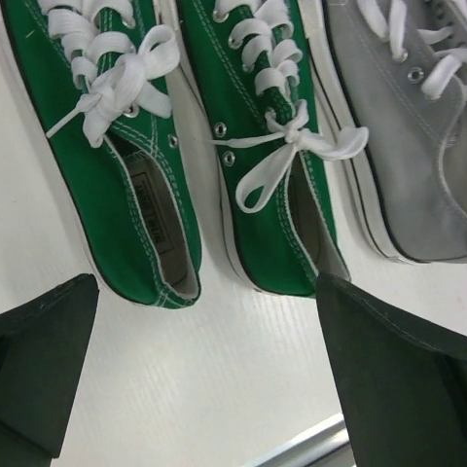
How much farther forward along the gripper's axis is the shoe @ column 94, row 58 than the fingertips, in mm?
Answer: Roughly 90 millimeters.
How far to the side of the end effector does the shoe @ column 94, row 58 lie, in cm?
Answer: Left: 5.1 centimeters.
